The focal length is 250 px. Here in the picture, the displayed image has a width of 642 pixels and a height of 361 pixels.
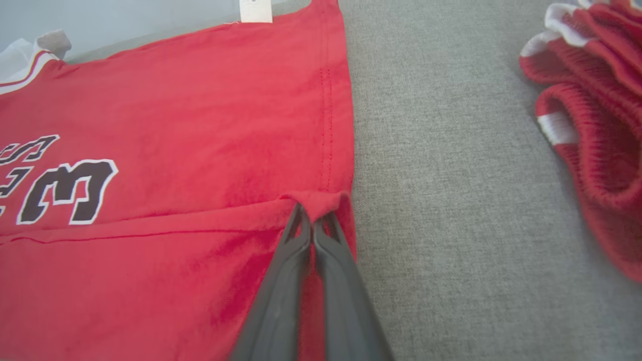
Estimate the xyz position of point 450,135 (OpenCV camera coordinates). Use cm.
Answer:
(6.9, -3.4, 12.9)

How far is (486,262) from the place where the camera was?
0.103 meters

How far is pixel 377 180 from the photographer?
0.410ft

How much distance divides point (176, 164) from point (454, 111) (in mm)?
164

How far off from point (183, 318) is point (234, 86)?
145 mm

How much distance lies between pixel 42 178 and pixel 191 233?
130 mm

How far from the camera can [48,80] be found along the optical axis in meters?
0.213

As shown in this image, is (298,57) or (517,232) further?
(298,57)

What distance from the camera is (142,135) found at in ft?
0.533

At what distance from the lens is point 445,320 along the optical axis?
9.8 cm

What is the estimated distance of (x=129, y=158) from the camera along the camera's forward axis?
0.509ft

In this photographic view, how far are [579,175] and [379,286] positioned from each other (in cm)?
10.3

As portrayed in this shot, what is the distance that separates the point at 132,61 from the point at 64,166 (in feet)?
0.350

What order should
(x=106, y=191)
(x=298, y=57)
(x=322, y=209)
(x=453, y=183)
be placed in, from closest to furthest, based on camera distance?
(x=322, y=209) → (x=453, y=183) → (x=106, y=191) → (x=298, y=57)

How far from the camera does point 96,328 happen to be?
0.372ft

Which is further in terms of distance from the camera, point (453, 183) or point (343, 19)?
point (343, 19)

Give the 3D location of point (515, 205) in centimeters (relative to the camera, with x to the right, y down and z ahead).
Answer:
(8.9, 0.3, 11.0)

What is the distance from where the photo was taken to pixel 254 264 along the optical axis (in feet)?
0.382

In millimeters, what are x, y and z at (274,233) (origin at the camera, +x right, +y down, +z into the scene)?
(-22, 17, 119)

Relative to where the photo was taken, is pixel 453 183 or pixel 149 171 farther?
pixel 149 171

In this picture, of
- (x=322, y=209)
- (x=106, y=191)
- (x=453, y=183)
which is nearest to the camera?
(x=322, y=209)

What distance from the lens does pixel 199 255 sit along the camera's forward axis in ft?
0.393

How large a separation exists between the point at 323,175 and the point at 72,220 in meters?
0.152
